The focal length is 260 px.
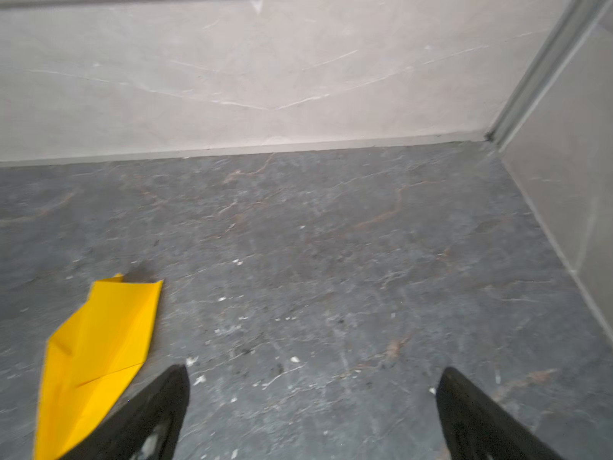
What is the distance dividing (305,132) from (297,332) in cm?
34.7

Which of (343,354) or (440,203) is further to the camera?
(440,203)

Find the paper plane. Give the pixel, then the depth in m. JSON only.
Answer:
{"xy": [97, 358], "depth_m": 0.309}

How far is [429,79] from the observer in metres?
0.433

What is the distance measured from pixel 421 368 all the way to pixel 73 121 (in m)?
0.657

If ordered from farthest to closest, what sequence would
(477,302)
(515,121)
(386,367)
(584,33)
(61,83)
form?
1. (515,121)
2. (61,83)
3. (584,33)
4. (477,302)
5. (386,367)

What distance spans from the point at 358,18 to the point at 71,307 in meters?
0.543

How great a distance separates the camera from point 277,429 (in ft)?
0.904

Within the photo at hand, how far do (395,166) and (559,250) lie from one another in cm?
27.9

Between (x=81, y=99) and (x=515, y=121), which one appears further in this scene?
(x=515, y=121)

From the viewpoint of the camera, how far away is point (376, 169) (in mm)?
458

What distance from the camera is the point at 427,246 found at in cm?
37.8

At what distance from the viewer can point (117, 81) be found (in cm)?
41.6

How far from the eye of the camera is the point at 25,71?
0.400m

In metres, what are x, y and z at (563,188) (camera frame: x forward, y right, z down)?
(0.408, 0.419, -0.063)

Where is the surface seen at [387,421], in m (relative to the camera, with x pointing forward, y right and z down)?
(0.274, 0.088, 0.193)

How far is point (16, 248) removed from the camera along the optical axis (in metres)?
0.404

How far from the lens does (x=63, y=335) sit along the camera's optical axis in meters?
0.316
